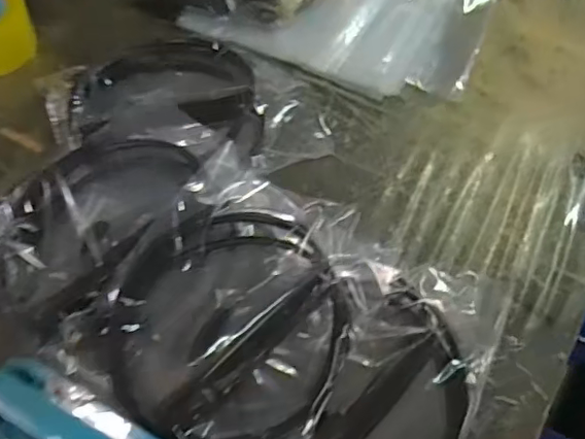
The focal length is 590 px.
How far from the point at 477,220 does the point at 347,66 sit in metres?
0.265

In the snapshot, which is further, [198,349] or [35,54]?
[35,54]

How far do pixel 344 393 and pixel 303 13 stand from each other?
51.8 cm

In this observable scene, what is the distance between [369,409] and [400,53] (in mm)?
484

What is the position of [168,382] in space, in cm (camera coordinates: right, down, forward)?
(-11.1, 14.7, 51.1)

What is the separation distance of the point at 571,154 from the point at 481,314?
0.265 meters

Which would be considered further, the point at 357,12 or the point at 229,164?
the point at 357,12

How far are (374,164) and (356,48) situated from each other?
0.185 metres

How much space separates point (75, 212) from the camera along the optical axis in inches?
23.72

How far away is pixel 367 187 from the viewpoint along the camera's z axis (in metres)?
0.700

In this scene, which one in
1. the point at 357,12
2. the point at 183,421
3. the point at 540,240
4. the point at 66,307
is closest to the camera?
the point at 183,421

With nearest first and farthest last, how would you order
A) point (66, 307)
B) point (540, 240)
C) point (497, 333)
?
point (66, 307)
point (497, 333)
point (540, 240)

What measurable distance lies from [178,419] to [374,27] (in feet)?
1.917

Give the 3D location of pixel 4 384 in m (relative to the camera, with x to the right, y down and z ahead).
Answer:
(-0.224, 0.129, 0.437)

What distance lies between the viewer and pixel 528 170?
72.0 centimetres

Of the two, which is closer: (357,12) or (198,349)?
(198,349)

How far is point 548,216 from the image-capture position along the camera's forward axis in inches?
26.99

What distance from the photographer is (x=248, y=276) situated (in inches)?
23.05

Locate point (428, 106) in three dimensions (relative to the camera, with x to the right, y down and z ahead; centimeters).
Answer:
(16.9, -13.7, 76.6)

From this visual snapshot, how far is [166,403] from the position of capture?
48.8cm

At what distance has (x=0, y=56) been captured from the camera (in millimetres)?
746

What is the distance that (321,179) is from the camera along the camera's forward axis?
0.701 meters

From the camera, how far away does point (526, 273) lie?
64.6 centimetres
